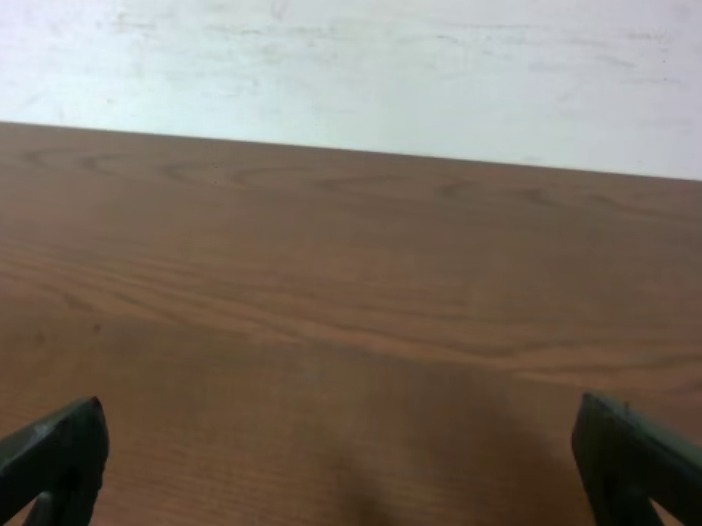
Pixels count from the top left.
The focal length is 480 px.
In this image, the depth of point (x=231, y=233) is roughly 17.9 in.
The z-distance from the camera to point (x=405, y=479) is 10.2 in.
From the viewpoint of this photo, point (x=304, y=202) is 19.9 in away.
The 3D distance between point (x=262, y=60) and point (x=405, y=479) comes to 19.9 in.
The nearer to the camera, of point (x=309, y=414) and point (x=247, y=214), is point (x=309, y=414).
